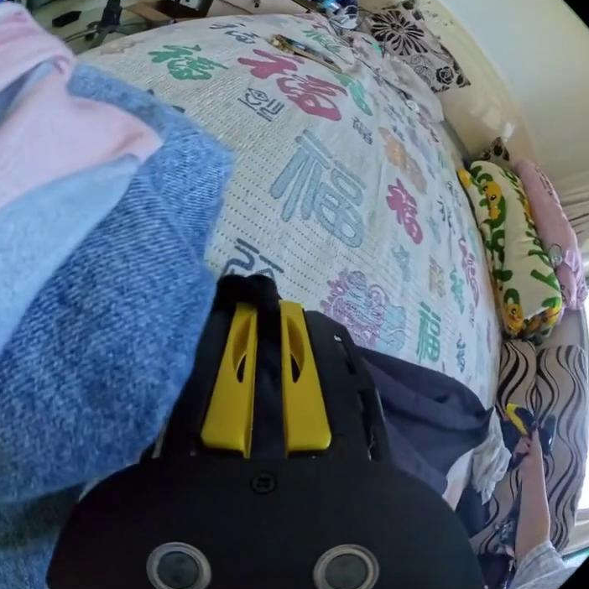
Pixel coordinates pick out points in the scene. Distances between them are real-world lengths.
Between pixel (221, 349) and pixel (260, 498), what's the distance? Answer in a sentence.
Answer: The 3D distance between pixel (221, 349) and pixel (260, 498) comes to 6 centimetres.
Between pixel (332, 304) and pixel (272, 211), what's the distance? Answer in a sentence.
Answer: The 3D distance between pixel (332, 304) and pixel (272, 211) comes to 11 centimetres.
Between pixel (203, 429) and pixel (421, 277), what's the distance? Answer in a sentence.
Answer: The 3D distance between pixel (203, 429) and pixel (421, 277) comes to 40 centimetres.
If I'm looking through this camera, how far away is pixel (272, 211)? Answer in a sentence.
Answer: Seen from the camera, pixel (272, 211) lies at a depth of 22 centimetres.
